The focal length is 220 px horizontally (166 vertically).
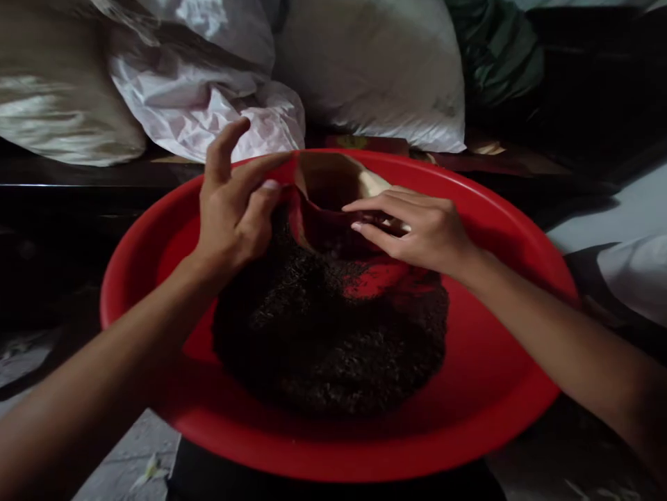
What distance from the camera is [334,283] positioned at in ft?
1.614

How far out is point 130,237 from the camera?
30.4 centimetres

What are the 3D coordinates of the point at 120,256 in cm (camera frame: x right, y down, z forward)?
(-27.7, 1.0, 29.3)

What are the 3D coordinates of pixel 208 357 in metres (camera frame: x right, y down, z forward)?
(-0.161, 0.183, 0.290)

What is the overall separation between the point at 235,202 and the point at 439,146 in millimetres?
812

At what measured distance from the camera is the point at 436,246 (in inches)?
7.71

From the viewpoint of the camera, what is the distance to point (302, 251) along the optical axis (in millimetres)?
509

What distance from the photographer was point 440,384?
27.9 centimetres

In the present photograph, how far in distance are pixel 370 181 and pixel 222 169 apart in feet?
0.524

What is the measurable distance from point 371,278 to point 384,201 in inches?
13.92

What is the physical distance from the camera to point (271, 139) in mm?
516

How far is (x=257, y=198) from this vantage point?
0.182m

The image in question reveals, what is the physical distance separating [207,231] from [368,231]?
149 mm

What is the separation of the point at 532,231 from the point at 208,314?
57.8 centimetres

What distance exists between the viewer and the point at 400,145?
0.685 m

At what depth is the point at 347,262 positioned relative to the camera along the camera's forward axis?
53.2 centimetres

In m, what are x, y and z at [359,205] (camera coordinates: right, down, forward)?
(0.024, -0.056, 0.204)
